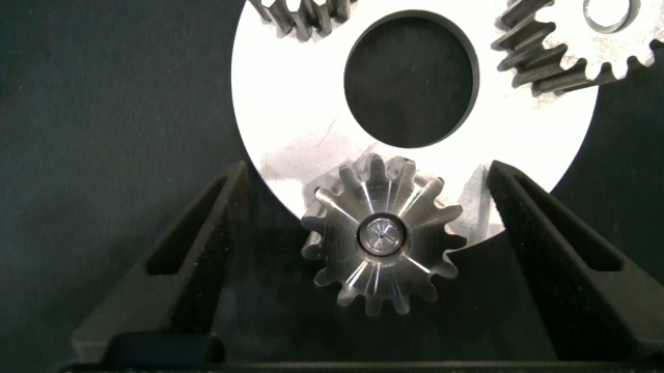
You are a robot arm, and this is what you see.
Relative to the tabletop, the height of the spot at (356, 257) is 3.5 cm.
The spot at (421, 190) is 3.2 cm above the tabletop.
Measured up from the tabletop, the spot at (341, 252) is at 3.4 cm.
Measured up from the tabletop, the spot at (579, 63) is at 3.0 cm.
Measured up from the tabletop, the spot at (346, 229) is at 3.4 cm.
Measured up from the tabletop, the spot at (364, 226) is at 3.4 cm.
